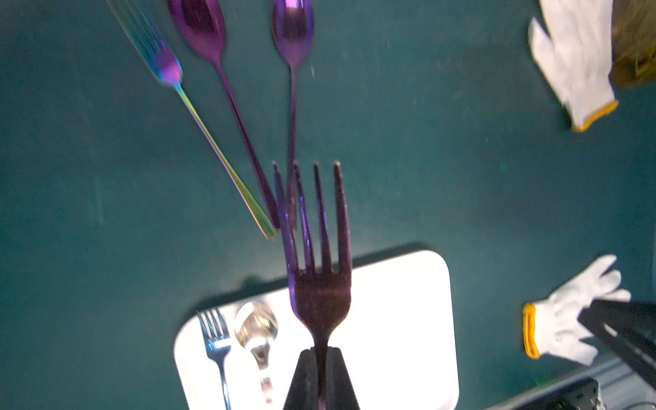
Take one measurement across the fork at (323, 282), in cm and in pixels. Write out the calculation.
Physical size: about 2.7 cm
Edge pixels: (289, 287), (351, 279)
Size in the image = sqrt((351 - 289)^2 + (287 - 279)^2) = 63 px
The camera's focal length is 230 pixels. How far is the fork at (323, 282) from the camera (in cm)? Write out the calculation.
Distance = focal length * physical size / size in the image = 230 * 2.7 / 63 = 9.9 cm
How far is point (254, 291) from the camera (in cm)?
24.1
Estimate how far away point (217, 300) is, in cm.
23.3
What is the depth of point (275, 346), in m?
0.252
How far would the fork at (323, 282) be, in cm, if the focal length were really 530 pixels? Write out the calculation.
Distance = focal length * physical size / size in the image = 530 * 2.7 / 63 = 22.7 cm
